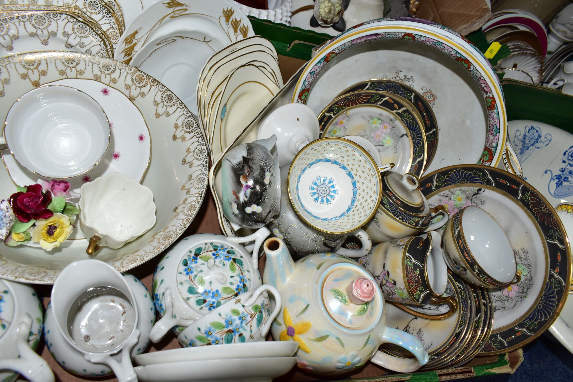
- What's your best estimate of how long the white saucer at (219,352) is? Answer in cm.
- 14.0 cm
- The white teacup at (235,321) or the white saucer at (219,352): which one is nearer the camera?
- The white saucer
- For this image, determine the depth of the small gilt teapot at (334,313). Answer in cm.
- 48.3 cm
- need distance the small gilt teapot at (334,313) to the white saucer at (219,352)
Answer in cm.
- 13.4 cm
